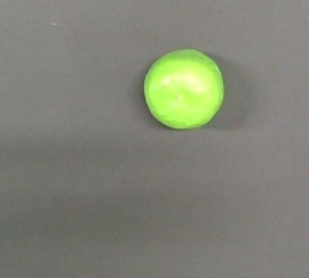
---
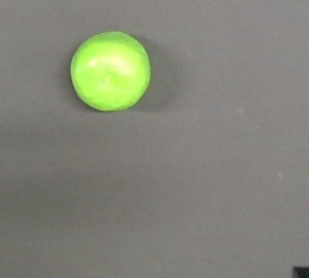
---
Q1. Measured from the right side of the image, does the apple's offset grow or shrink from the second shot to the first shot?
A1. shrink

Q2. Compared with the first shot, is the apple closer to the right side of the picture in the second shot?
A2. no

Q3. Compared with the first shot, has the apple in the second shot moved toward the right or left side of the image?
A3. left

